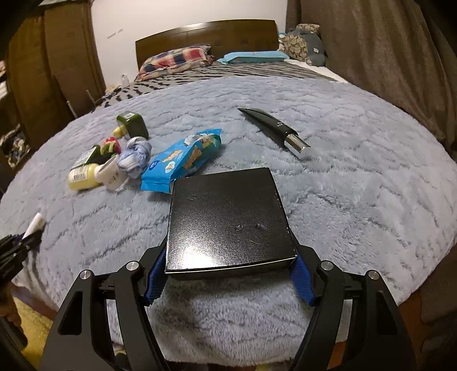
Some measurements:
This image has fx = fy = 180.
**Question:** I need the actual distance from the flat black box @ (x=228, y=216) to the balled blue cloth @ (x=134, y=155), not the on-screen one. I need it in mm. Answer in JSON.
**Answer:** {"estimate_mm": 111}

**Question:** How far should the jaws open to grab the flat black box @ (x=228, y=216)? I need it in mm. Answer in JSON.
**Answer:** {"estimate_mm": 69}

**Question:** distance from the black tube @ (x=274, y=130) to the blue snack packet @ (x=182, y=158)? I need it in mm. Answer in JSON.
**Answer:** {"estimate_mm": 106}

